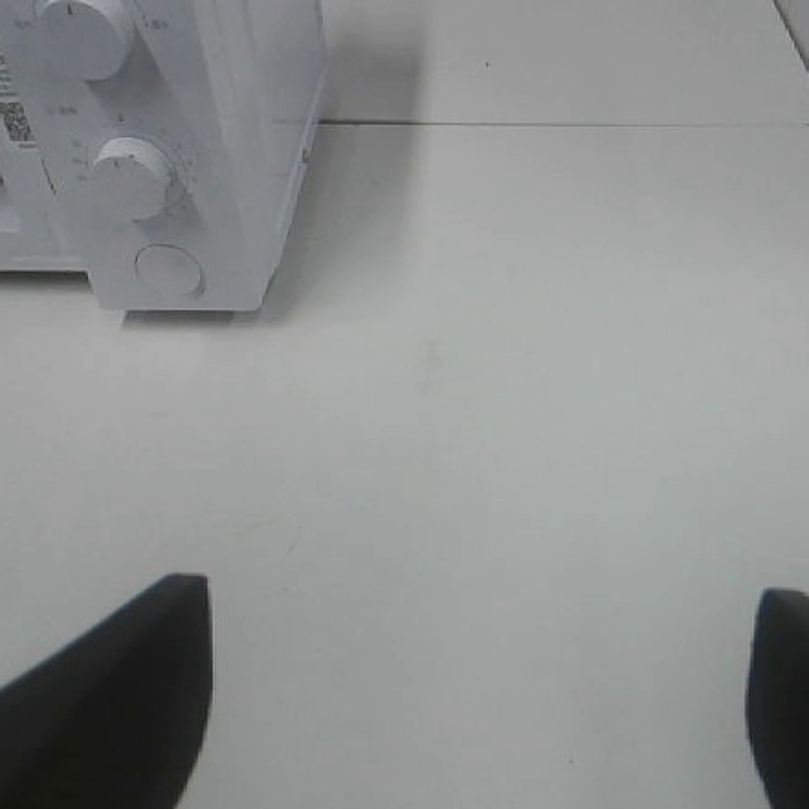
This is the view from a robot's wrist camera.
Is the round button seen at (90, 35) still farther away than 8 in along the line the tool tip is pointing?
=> Yes.
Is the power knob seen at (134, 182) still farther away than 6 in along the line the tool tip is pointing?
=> Yes.
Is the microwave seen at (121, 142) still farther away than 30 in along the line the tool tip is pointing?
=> No.
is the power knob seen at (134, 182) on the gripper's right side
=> No.
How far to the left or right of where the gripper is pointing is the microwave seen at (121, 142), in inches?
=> My estimate is 7 in left.
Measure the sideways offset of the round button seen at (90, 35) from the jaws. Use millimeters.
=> 165 mm left, roughly.
